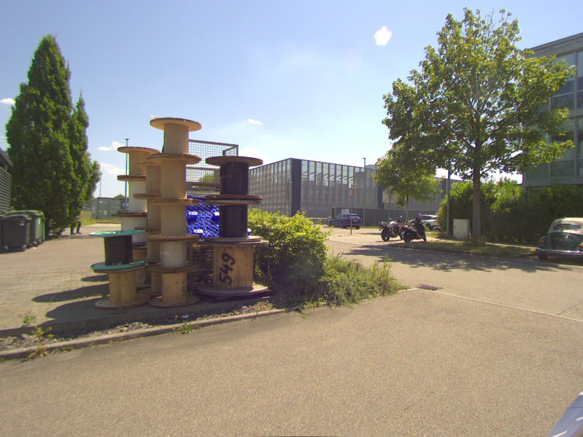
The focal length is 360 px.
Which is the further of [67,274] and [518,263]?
[518,263]

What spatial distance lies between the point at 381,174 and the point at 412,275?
18.3 m

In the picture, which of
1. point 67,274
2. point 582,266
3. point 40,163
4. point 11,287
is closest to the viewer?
point 11,287

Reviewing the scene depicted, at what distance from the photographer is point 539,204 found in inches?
686

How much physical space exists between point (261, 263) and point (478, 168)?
12.3 m

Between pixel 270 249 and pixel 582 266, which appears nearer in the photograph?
pixel 270 249

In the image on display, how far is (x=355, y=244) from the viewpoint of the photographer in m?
16.3

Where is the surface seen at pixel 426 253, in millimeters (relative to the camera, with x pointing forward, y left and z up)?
(13334, -5023, -1253)

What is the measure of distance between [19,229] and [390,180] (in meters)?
21.3

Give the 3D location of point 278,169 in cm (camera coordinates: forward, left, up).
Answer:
(5379, 182, 701)

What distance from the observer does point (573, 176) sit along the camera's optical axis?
63.5 feet

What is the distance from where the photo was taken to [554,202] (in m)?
16.8

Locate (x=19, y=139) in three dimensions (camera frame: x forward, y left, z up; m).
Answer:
(16.49, 12.13, 3.40)

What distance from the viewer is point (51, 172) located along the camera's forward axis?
16546 millimetres

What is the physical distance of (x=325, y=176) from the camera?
53.7m

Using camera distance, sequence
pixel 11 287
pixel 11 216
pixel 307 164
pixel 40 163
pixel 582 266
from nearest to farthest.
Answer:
pixel 11 287 → pixel 582 266 → pixel 11 216 → pixel 40 163 → pixel 307 164

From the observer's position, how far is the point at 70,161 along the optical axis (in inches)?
673

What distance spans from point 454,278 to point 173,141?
684 centimetres

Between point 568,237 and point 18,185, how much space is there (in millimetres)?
22685

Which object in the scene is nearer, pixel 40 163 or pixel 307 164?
pixel 40 163

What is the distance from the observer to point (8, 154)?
16.4 m

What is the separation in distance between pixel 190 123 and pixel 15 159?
584 inches

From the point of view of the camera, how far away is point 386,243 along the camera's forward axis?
16737 mm
